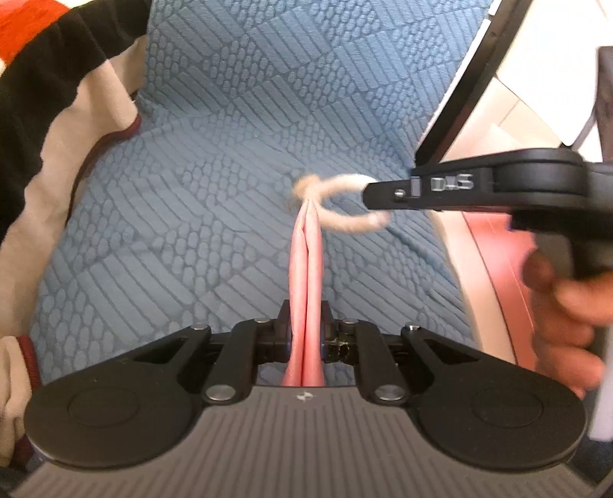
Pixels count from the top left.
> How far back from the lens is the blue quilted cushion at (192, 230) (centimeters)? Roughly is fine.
21cm
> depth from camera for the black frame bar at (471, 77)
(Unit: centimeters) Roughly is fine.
28cm
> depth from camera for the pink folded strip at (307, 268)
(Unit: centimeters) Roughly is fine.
14cm
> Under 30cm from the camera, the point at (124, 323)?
Yes
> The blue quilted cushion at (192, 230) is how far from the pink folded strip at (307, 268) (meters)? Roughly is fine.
0.11m
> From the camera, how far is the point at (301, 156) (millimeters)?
307mm
